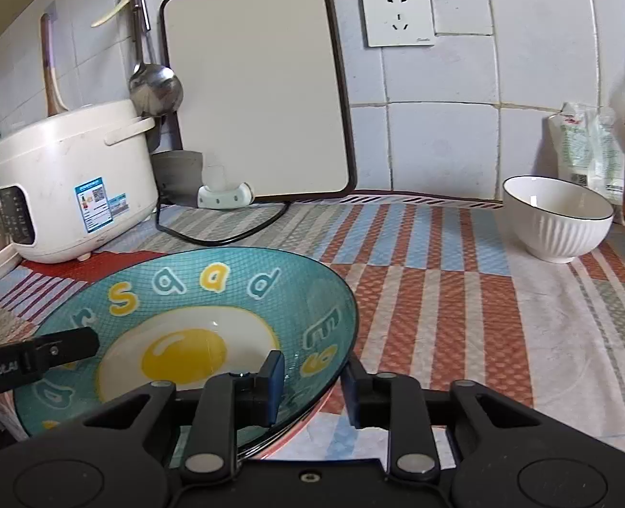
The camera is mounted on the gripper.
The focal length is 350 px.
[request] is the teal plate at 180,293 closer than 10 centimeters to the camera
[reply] No
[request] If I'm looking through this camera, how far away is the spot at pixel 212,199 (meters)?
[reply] 0.510 meters
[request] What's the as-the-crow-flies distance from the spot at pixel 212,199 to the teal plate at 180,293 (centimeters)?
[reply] 29.7 centimeters
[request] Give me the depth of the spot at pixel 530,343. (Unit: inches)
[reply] 8.1 inches
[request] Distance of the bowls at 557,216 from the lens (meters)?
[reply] 0.244 meters
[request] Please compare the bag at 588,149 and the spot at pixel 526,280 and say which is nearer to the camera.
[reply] The spot at pixel 526,280
